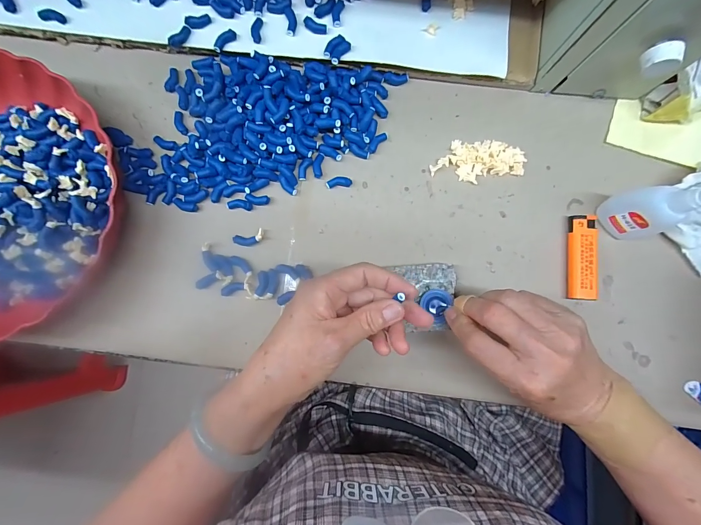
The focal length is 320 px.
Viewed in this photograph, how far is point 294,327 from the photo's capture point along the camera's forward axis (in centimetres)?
21.9

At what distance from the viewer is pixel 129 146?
0.32 meters

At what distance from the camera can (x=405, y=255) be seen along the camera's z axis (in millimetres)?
317

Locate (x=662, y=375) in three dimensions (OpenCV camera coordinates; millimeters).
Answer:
(302, 109, 312)

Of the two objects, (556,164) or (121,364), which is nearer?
(556,164)

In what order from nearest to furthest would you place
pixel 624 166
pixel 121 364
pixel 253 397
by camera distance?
pixel 253 397, pixel 624 166, pixel 121 364

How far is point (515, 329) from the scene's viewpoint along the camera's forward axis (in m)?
0.22

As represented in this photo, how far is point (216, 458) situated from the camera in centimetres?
22.6

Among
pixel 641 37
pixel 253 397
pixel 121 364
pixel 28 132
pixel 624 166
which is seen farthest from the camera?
pixel 121 364

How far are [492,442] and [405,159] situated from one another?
34.9cm

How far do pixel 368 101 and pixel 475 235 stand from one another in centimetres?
16.8

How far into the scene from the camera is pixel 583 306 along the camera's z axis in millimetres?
315

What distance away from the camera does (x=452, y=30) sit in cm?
31.1

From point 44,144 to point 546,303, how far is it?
0.45 metres

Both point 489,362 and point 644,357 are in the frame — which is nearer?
point 489,362

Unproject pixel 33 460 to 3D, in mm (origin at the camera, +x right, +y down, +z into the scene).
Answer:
(-1452, 909, 1481)

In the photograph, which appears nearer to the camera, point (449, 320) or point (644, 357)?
point (449, 320)

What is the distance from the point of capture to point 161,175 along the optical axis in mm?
311

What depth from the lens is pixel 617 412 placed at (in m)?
0.24

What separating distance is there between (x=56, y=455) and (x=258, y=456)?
6.690 feet

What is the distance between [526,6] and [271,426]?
442 mm

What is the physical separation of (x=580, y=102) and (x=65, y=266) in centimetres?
52.1

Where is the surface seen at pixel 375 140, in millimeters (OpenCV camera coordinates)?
(24, -119, 316)
